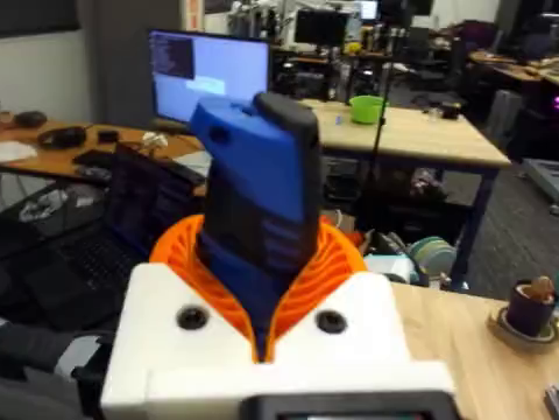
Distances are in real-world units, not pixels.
A straight line from point 51,19 to point 28,174 would be 1.9m long.
The distance from the camera to point 28,174 is 1.6m.
The picture puts point 54,184 at a depth of 3.1m.
